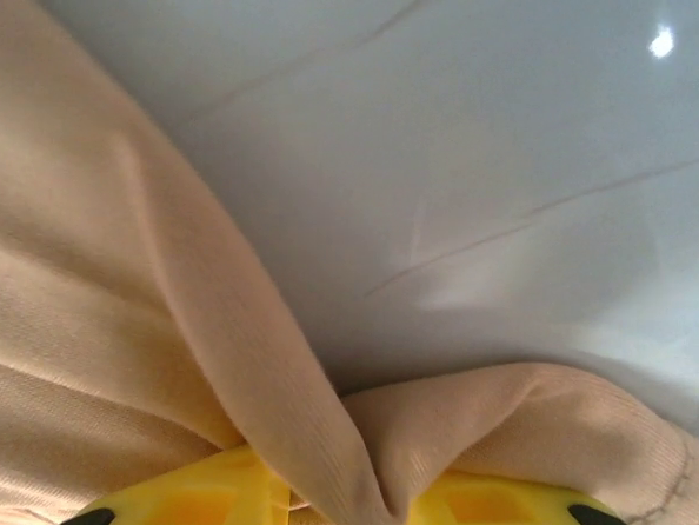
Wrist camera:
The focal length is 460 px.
**Question:** What translation of the gripper, in its own frame, lands the fingertips on the tan cloth near (125, 323) in millimeters? Roughly is fine.
**Answer:** Left by 35 millimeters, then up by 34 millimeters, then back by 4 millimeters.

